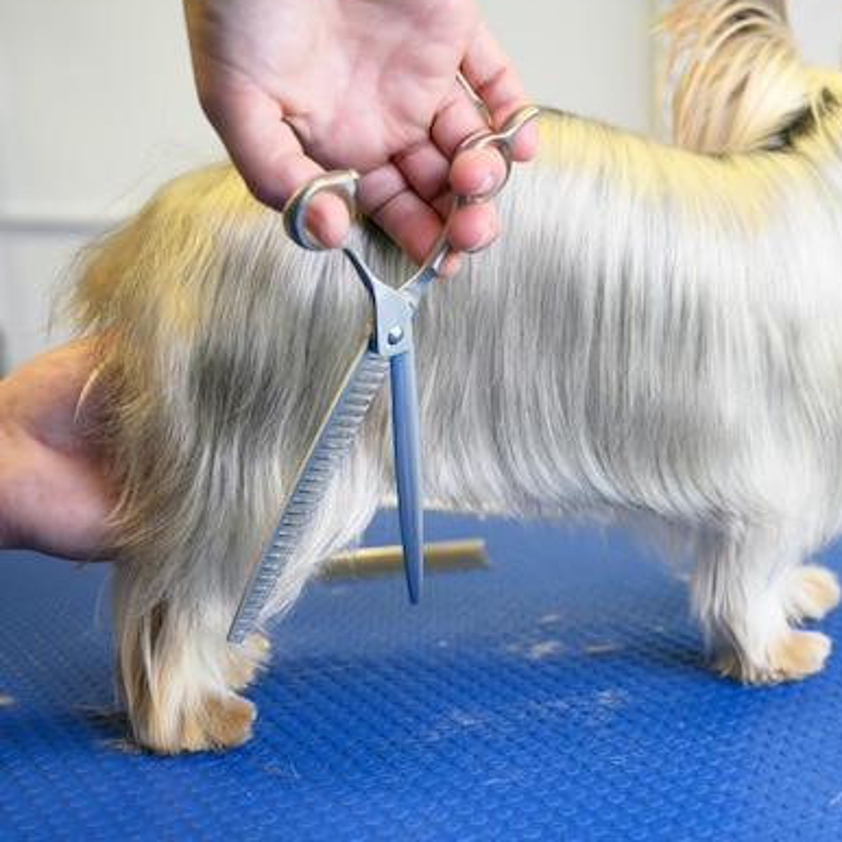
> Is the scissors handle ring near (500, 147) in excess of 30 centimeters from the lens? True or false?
True
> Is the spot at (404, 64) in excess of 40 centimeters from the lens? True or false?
True
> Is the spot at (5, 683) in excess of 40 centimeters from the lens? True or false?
True
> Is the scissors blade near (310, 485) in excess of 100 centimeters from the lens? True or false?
False
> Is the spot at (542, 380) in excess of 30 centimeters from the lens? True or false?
True
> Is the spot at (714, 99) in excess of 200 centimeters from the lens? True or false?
False
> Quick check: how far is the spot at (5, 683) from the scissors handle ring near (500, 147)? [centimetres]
About 29.2 centimeters
